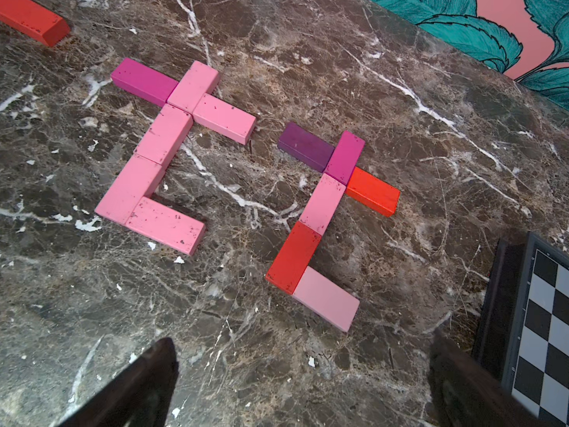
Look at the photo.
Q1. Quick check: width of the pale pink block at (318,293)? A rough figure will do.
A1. roughly 0.03 m

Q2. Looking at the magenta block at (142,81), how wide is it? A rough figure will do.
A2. roughly 0.03 m

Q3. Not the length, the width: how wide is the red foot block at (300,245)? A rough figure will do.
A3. roughly 0.03 m

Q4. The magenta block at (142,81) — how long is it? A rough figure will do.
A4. roughly 0.06 m

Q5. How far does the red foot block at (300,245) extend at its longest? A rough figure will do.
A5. roughly 0.06 m

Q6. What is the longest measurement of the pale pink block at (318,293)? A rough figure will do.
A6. roughly 0.06 m

